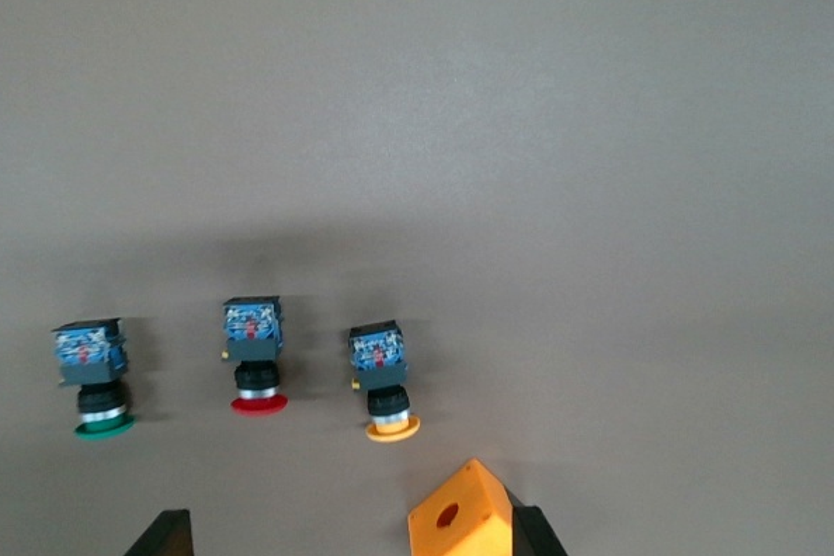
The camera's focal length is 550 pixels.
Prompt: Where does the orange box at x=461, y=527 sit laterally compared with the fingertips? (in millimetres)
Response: Right by 61 mm.

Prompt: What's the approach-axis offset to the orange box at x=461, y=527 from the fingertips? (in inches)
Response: Roughly 7.3 in.

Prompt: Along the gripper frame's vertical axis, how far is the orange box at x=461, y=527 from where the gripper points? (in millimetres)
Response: Down by 101 mm.

